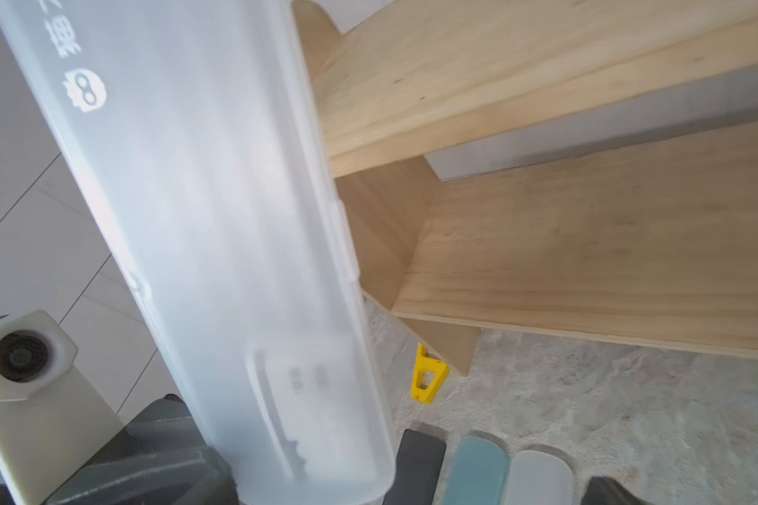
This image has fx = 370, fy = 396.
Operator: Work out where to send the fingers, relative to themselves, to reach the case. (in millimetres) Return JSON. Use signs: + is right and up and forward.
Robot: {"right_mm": -63, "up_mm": 55, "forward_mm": 38}
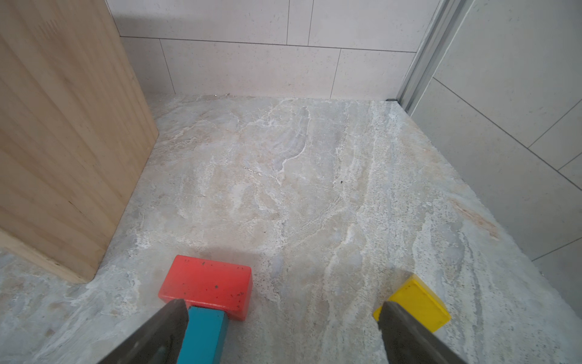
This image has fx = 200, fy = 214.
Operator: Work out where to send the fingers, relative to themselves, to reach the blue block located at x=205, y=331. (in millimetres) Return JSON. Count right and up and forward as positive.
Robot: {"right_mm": -51, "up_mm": -46, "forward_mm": 17}
